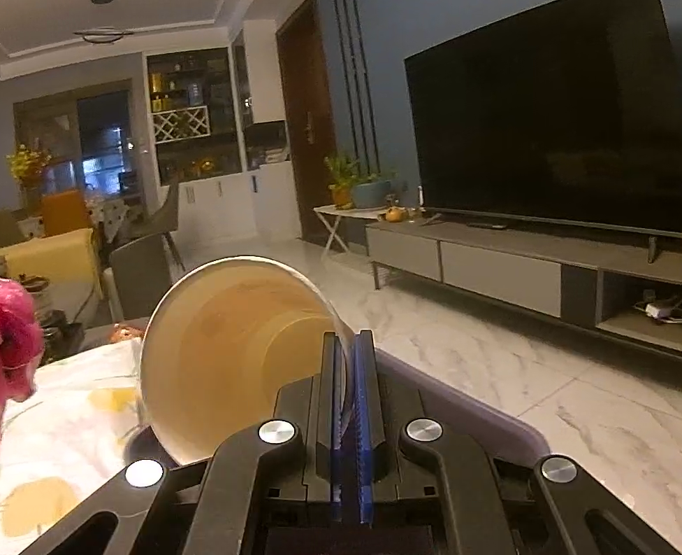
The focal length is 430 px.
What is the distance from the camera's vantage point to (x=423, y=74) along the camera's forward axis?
6.360ft

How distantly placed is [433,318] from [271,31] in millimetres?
3682

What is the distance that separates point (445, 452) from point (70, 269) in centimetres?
223.5

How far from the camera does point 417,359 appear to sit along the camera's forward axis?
157.9 cm

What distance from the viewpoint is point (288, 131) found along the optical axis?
432.9cm

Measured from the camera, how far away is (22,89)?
359.0 centimetres

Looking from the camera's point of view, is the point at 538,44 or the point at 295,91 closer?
the point at 538,44

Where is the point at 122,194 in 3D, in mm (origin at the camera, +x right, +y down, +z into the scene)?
(-2462, -888, 4369)

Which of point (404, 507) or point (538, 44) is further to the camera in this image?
point (538, 44)

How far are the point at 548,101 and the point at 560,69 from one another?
134 millimetres

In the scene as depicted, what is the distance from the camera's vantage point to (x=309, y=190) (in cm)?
415.6

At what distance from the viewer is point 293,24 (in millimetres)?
3635

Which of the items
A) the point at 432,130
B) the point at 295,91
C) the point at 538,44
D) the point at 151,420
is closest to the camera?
the point at 151,420

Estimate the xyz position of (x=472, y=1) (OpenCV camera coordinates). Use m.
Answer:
(0.619, -1.285, 1.663)

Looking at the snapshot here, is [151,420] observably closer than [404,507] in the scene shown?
No

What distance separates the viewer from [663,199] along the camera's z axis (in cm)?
104.9

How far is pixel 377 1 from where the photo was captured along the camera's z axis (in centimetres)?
233.3

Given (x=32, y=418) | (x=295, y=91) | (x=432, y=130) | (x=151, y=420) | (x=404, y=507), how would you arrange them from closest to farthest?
(x=404, y=507), (x=151, y=420), (x=32, y=418), (x=432, y=130), (x=295, y=91)

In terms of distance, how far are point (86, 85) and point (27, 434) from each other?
498.9 cm

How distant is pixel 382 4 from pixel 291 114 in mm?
2026

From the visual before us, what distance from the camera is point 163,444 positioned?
4.77 inches

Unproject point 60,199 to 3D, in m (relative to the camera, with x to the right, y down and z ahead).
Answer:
(-2.025, -0.518, 2.609)

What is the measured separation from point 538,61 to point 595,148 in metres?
0.396
